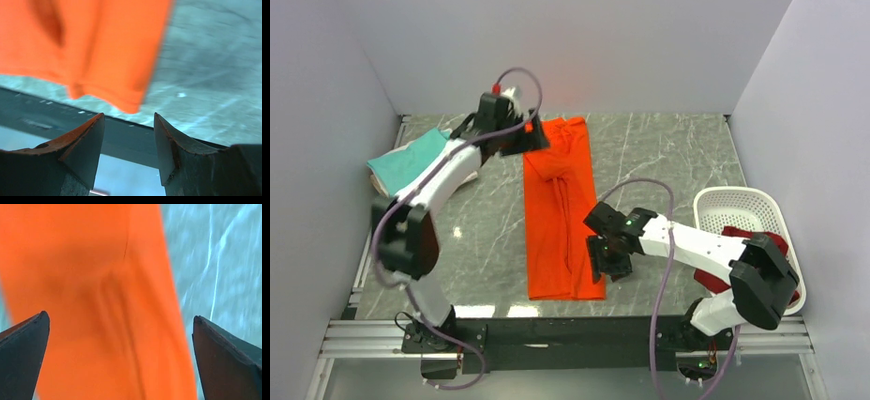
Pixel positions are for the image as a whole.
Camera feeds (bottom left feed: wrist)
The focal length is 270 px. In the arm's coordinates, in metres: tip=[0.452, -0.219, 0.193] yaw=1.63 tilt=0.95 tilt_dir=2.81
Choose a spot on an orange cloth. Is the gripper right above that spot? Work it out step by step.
Orange cloth: at (83, 260)
Going straight down, the gripper lands at: (54, 298)
Gap right in the picture ≈ 0.034 m
Gap up in the picture ≈ 0.045 m
Picture right, in the arm's axes = (cos(yaw), sin(yaw)) = (cos(1.63), sin(1.63)) = (-0.059, 0.998)
Picture up, in the arm's axes = (-sin(yaw), cos(yaw)) = (-0.998, -0.059)
Move = gap right × picture right + gap up × picture up = 0.034 × (-0.059, 0.998) + 0.045 × (-0.998, -0.059) = (-0.047, 0.031) m
Target = tip + move = (0.452, -0.219) + (-0.047, 0.031) = (0.405, -0.188) m
Length of the move = √((-0.047)² + 0.031²) = 0.056 m
Lined up (within 0.02 m)? 0.056 ≥ 0.02, so no
